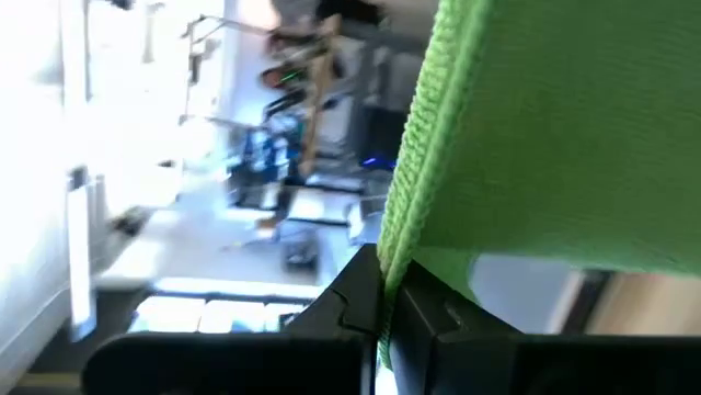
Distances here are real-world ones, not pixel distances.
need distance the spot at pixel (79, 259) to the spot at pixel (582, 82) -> about 12.9 ft
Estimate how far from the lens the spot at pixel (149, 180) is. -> about 12.5 ft
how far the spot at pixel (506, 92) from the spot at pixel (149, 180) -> about 14.2 ft
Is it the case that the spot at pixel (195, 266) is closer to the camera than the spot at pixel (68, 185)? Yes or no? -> no
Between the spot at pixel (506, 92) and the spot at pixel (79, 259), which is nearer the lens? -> the spot at pixel (506, 92)
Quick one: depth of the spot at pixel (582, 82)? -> about 0.3 ft
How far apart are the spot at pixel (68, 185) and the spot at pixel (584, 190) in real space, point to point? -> about 11.9 ft
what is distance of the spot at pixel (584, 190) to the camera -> about 0.4 ft
